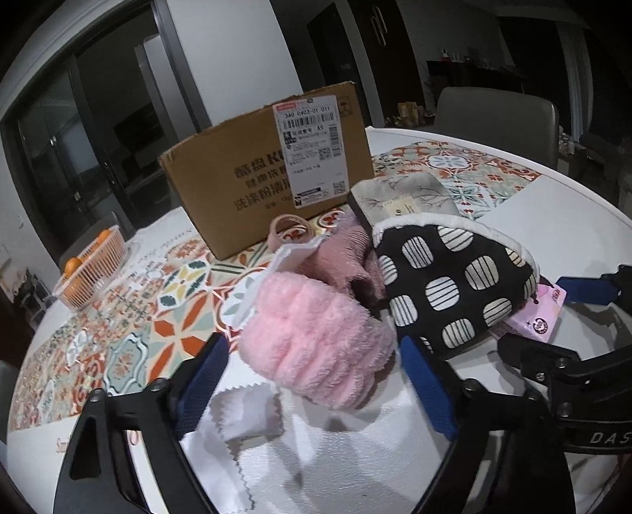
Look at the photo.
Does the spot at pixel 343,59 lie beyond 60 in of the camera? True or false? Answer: true
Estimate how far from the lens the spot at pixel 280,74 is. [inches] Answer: 46.0
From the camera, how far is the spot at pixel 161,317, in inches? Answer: 9.4
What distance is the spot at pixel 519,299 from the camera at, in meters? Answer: 0.090
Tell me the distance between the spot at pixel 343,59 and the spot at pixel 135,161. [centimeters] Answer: 320.8
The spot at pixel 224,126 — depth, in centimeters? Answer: 20.9
